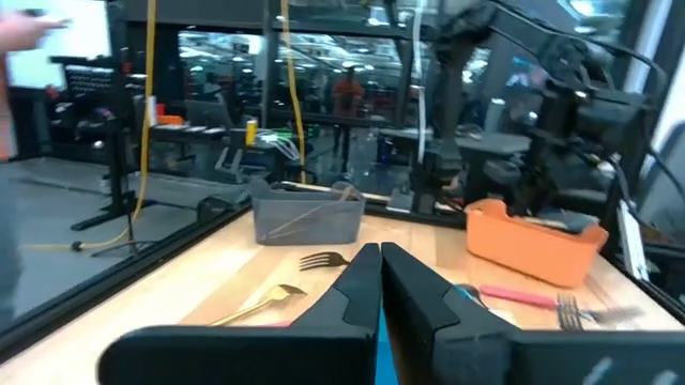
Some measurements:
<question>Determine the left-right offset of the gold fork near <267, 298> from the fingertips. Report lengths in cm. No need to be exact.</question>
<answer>Something like 11 centimeters left.</answer>
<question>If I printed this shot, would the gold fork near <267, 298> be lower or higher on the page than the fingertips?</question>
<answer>In the shot, the gold fork near <267, 298> appears lower than the fingertips.</answer>
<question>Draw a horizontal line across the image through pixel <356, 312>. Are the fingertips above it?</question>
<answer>Yes.</answer>
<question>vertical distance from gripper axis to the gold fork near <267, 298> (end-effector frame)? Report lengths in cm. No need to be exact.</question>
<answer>It's 20 centimeters down.</answer>
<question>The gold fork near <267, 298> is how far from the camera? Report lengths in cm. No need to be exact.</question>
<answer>Depth: 42 centimeters.</answer>
